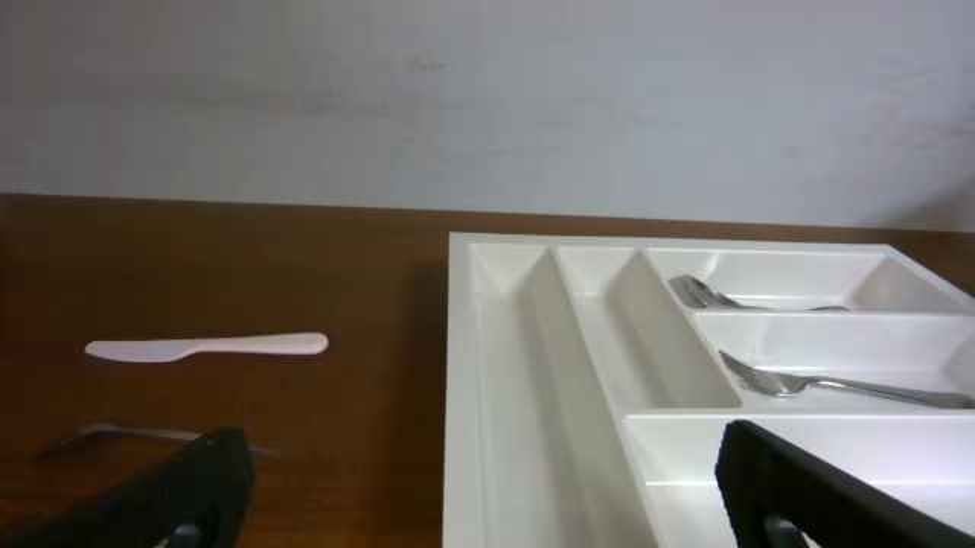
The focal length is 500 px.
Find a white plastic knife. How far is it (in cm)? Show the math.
Location: (296, 343)
Endpoints: (89, 353), (326, 343)
Size in pixels = sqrt((326 - 89)^2 + (353 - 343)^2) = 237 px
True size ≈ 16.8 cm
Depth = focal length * true size / size in pixels = 500 * 16.8 / 237 = 35.4 cm
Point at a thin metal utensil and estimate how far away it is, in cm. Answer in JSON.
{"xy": [703, 291], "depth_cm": 45.1}
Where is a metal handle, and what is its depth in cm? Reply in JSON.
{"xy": [939, 398], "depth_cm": 36.8}
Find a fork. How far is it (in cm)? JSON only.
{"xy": [770, 382], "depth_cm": 36.8}
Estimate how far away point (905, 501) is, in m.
0.29
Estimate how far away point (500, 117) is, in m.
0.57
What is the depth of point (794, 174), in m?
0.62
